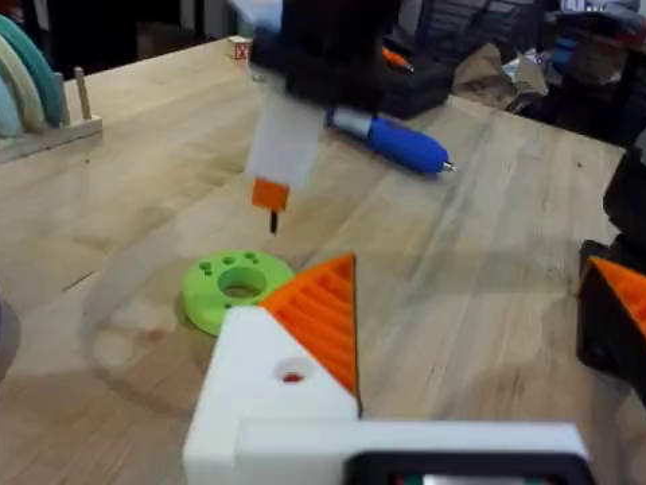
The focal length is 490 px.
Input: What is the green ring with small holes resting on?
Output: The wooden tabletop
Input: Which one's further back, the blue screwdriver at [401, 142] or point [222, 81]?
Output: Point [222, 81].
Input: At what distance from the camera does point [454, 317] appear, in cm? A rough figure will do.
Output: 42 centimetres.
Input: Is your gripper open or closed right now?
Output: Open, fingers apart
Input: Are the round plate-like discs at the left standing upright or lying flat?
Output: They are standing upright.
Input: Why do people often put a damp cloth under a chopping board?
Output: It stops the board from sliding around while they cut.
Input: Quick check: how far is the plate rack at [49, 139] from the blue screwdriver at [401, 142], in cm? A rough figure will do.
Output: 40 centimetres.
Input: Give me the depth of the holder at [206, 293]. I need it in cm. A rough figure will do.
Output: 37 centimetres.
